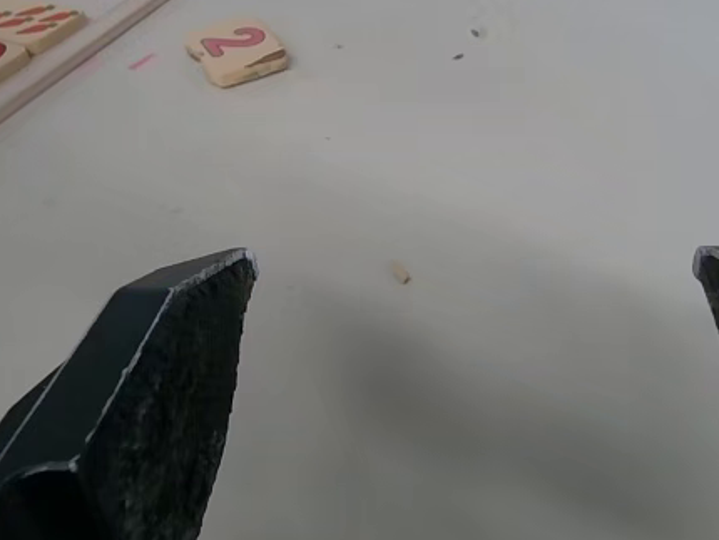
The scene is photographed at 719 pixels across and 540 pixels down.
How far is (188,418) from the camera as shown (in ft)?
0.252

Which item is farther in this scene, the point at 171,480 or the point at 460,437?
the point at 460,437

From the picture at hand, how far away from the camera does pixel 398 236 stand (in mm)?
166

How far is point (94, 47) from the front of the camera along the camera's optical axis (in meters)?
0.233

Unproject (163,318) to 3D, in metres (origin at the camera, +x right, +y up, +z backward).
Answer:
(-0.021, -0.005, -0.072)

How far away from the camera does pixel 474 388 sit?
5.26 inches

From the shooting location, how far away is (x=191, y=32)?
0.235 meters

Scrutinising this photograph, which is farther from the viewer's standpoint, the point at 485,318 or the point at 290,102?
the point at 290,102

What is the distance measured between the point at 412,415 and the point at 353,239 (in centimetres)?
5.2

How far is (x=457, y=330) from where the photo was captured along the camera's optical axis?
0.474ft

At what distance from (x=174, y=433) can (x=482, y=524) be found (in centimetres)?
6.3

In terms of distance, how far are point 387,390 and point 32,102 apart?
0.155 m

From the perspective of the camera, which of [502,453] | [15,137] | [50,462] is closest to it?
[50,462]

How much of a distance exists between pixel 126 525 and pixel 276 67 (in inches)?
7.08

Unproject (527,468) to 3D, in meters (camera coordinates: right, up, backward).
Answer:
(0.031, -0.036, -0.119)

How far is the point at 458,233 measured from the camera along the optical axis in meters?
0.166

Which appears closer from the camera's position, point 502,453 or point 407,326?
point 502,453

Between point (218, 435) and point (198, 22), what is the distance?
19.9cm

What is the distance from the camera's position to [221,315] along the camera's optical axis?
0.090 m

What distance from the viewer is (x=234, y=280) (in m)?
0.096

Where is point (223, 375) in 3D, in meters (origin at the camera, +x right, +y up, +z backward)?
(-0.018, -0.014, -0.090)

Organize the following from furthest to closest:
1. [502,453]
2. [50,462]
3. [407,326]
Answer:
[407,326], [502,453], [50,462]
